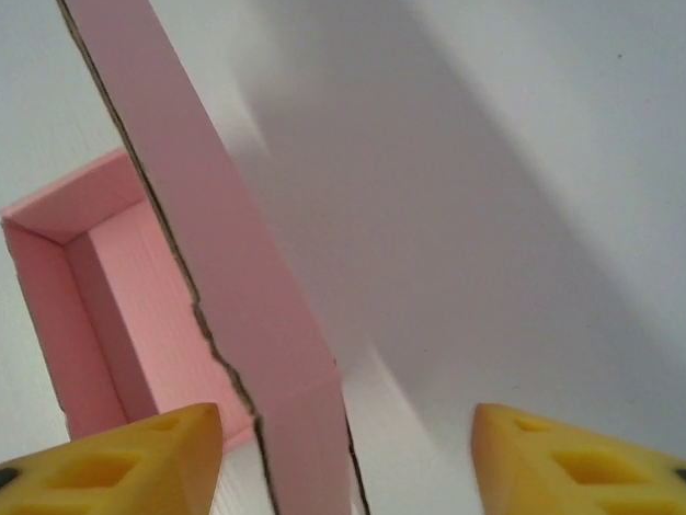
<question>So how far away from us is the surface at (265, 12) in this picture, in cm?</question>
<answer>27.3 cm</answer>
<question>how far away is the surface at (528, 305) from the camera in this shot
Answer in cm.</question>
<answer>21.5 cm</answer>
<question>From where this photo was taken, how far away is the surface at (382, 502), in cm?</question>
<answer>19.8 cm</answer>
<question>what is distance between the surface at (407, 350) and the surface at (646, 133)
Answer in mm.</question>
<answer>178 mm</answer>
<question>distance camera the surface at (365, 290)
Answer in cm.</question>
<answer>22.3 cm</answer>
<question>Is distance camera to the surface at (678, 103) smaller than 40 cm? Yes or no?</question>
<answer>yes</answer>
